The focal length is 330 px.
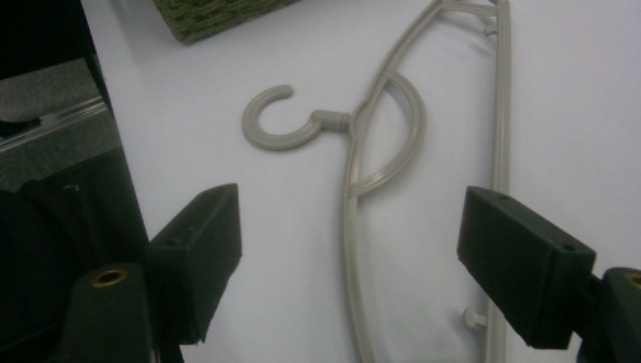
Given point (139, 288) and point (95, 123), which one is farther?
point (95, 123)

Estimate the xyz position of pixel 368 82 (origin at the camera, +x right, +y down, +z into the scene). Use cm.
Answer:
(4.0, -8.2, 27.1)

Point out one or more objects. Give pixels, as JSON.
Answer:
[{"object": "hanger", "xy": [393, 136]}]

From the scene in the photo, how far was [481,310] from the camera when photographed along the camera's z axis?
0.17 meters

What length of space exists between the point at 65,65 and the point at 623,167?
1.69 meters

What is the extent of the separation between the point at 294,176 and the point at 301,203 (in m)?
0.02

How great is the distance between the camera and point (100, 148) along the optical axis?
1.08 m

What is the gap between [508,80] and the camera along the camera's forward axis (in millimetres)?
253

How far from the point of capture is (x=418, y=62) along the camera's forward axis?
28.0cm

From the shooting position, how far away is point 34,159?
3.514 ft

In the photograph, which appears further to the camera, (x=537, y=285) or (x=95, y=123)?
(x=95, y=123)

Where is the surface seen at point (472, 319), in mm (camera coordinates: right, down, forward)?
(79, 72, 169)

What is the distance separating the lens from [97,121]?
1140 mm

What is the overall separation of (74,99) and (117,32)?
44.49 inches

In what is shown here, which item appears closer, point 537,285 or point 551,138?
point 537,285

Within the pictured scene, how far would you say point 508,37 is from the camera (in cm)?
27.3

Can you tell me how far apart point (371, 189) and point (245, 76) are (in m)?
0.15

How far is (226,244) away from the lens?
9.0 cm
